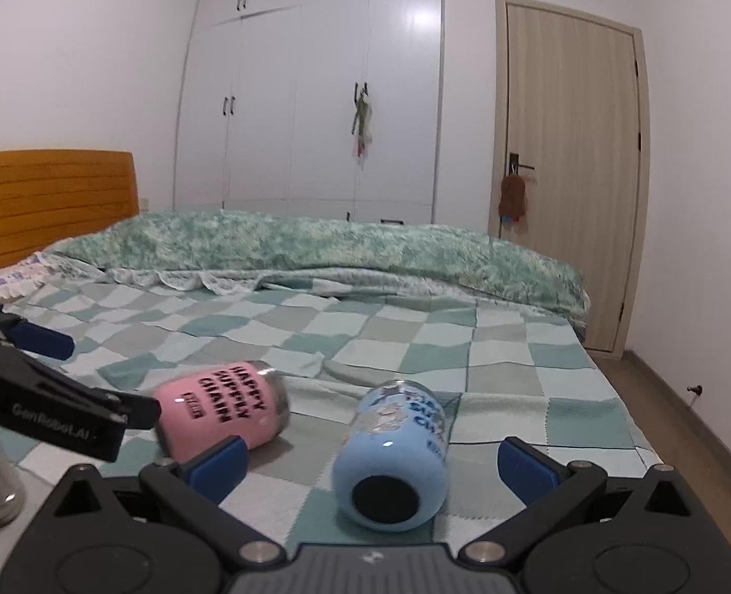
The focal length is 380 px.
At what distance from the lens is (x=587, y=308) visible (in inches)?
37.19

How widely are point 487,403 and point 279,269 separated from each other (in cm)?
70.7

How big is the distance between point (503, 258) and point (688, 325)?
120.5 cm

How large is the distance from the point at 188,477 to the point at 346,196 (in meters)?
2.132

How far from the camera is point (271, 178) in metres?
2.210

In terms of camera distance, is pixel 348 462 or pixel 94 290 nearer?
pixel 348 462

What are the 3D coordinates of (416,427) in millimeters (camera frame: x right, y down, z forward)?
(35, 89, 252)

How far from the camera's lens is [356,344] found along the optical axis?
0.618 metres

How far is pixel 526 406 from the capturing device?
376 millimetres

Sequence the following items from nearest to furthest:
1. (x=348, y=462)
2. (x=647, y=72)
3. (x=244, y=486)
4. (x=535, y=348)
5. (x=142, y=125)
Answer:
(x=348, y=462)
(x=244, y=486)
(x=535, y=348)
(x=647, y=72)
(x=142, y=125)

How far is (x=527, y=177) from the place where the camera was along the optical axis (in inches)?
74.19

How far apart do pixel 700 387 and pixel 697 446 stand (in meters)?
0.256

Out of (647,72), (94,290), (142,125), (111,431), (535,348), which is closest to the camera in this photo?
(111,431)

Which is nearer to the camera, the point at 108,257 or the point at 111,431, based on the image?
the point at 111,431

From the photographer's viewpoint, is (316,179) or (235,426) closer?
(235,426)

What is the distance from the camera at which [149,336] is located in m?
0.600

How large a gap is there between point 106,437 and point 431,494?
0.194 meters

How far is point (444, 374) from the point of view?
0.503 m

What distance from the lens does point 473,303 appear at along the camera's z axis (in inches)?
32.33

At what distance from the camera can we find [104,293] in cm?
86.4

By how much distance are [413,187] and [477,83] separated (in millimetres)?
716

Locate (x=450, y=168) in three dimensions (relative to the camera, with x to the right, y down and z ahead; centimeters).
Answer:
(45.1, -70.5, 197.1)

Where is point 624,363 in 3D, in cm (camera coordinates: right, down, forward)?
(155.6, 34.7, 190.1)
